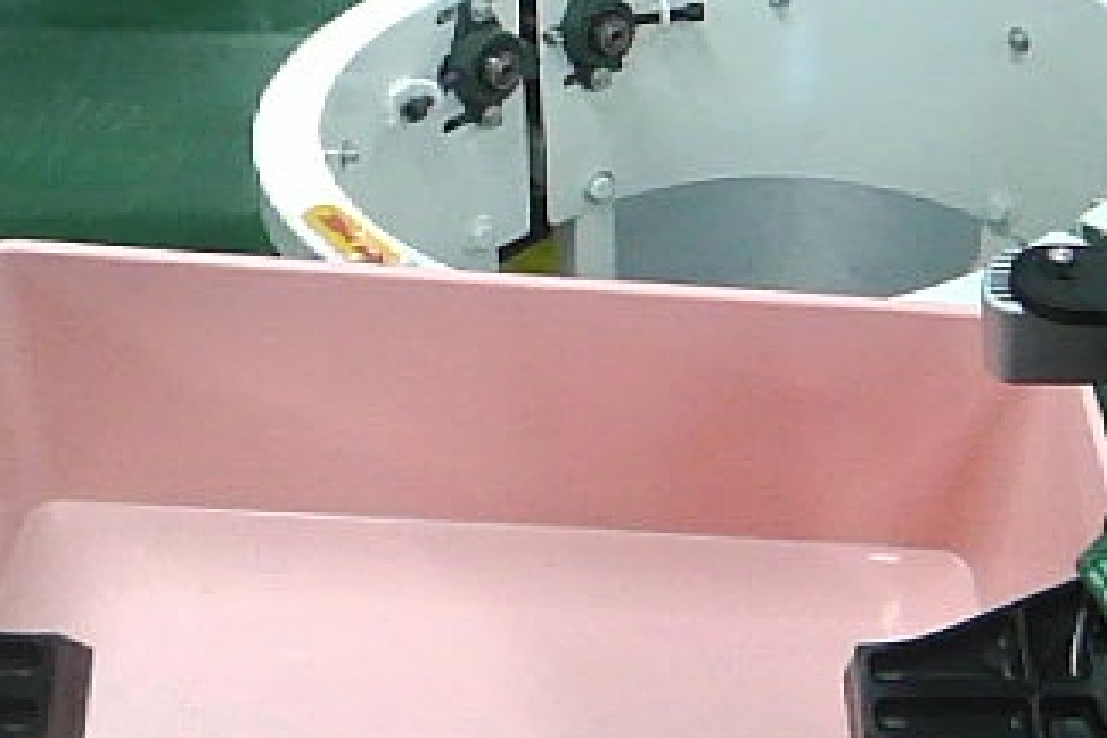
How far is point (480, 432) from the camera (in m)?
0.52
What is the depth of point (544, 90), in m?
1.34
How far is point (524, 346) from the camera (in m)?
0.50
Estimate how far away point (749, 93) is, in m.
1.41
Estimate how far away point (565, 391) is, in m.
0.51
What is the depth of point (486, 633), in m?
0.50
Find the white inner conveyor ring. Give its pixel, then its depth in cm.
(797, 93), 140.3 cm
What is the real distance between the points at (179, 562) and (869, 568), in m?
0.22
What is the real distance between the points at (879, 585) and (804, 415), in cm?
6.6
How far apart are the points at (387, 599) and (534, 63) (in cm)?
82.0
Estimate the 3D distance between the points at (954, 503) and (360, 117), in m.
0.69
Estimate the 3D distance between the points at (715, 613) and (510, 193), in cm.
82.2
